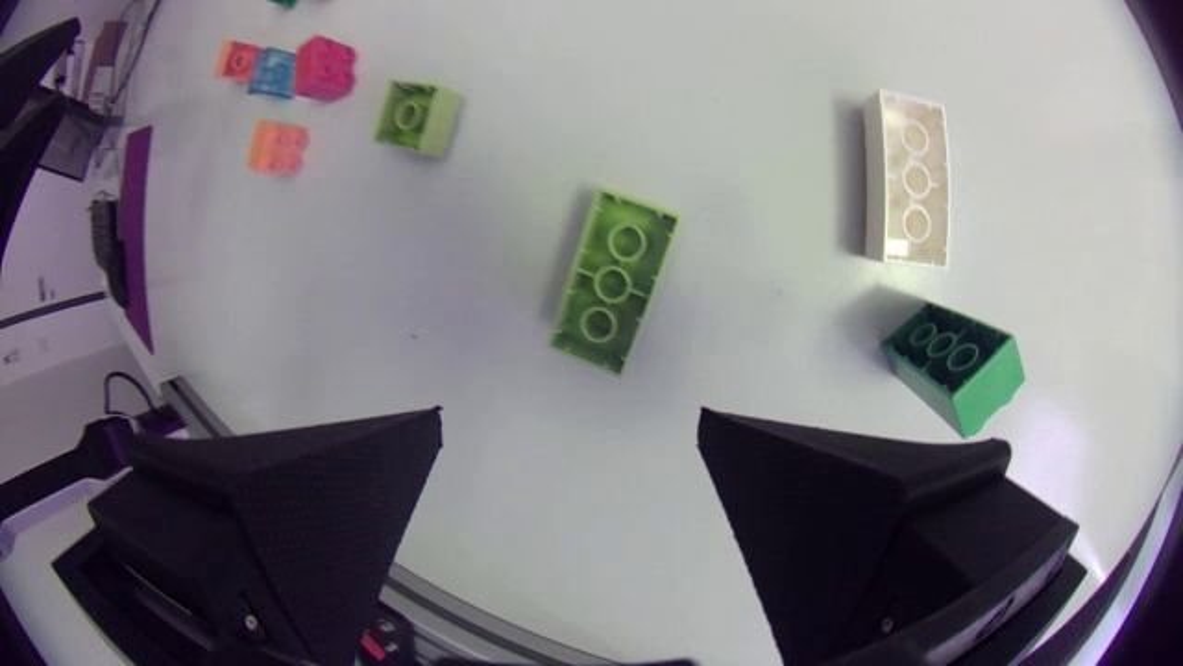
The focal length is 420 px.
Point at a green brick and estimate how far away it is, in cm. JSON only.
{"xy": [625, 237], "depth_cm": 15.1}
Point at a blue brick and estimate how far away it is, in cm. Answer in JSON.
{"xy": [272, 61], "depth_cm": 18.0}
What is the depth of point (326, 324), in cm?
22.9
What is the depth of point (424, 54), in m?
0.176
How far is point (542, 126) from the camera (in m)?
0.167
